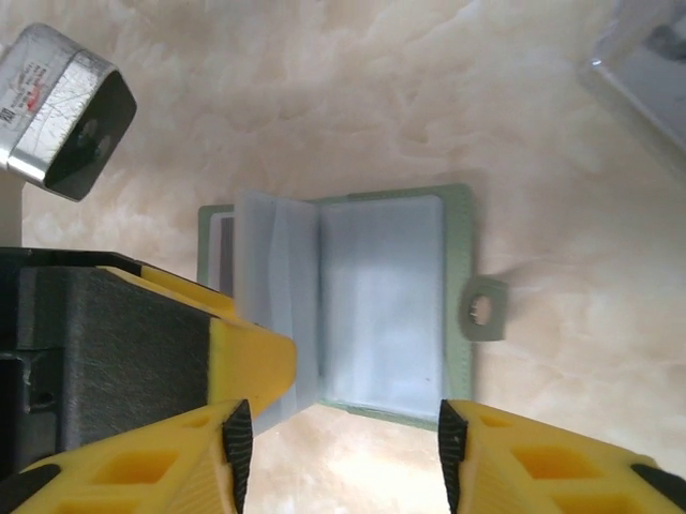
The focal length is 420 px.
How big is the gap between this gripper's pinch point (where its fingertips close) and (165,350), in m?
0.049

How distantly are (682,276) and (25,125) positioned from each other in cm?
21.2

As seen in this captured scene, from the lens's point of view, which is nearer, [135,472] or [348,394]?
[135,472]

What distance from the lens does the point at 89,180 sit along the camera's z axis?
142 mm

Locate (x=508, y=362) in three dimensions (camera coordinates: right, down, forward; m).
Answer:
(0.068, 0.041, 0.172)

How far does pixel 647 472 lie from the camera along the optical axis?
6.1cm

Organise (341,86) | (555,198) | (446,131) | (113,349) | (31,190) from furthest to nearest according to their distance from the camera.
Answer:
(31,190) > (341,86) > (446,131) > (555,198) > (113,349)

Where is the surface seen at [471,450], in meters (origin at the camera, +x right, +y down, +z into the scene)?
(0.022, 0.033, 0.074)

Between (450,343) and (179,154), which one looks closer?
(450,343)

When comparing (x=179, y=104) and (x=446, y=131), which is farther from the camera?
(x=179, y=104)

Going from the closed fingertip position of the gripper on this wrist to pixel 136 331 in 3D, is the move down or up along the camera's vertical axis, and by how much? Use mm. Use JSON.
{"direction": "up", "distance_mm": 18}

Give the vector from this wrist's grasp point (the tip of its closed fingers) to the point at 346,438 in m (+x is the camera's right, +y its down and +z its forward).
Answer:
(0.001, 0.052, 0.113)

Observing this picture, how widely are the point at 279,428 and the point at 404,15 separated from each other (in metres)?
0.218

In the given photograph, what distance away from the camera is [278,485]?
225mm

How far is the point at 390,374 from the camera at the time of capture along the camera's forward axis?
0.192 meters

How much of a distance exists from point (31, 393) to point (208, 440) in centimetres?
6.0

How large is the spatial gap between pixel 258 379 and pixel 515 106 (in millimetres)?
147

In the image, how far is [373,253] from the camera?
0.193 meters

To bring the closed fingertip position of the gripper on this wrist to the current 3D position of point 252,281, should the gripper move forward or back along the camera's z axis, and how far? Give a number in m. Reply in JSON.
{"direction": "forward", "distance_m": 0.075}

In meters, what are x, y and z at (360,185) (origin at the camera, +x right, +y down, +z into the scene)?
(0.009, -0.037, 0.207)

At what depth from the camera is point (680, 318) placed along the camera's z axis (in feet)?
0.479

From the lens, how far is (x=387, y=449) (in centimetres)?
19.6

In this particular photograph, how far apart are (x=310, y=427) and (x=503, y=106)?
6.98 inches

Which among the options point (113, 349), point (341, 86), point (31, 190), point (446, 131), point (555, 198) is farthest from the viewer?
point (31, 190)

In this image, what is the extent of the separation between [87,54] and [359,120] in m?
0.122

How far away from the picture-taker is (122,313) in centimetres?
10.3

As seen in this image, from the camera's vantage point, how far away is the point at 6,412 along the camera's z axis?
10.2cm
